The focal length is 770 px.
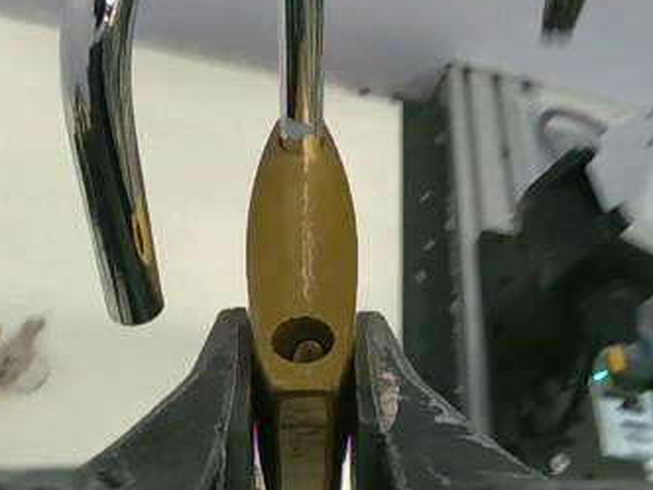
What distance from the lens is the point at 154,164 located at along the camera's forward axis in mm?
548

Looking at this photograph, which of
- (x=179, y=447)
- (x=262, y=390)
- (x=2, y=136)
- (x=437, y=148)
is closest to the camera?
(x=179, y=447)

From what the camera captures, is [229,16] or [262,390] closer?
[262,390]

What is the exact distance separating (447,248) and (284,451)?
48.8 centimetres

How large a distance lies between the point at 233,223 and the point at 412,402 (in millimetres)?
441

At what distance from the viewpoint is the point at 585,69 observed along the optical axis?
2.340ft

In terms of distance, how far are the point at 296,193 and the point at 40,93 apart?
0.50m

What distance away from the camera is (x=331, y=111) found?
632mm

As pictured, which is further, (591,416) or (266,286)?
(591,416)

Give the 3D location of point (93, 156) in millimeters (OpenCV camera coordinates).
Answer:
(-28, -11, 91)

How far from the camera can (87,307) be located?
0.46 metres

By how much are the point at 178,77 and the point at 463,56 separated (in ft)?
0.88

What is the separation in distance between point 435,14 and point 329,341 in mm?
616

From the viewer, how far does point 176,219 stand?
52.2cm

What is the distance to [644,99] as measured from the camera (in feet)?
2.40

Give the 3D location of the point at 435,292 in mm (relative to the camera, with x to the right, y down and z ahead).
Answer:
(78, 34, 555)

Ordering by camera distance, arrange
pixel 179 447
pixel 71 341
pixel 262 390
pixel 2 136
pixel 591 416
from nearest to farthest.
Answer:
pixel 179 447 < pixel 262 390 < pixel 71 341 < pixel 591 416 < pixel 2 136

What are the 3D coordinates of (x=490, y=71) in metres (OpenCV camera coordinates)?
(0.154, -0.163, 0.720)

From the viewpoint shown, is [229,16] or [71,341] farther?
[229,16]

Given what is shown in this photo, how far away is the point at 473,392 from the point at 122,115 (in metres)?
0.43

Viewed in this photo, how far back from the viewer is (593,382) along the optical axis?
50.4cm

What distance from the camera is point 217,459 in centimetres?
8.0

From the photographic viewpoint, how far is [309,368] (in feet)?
0.34
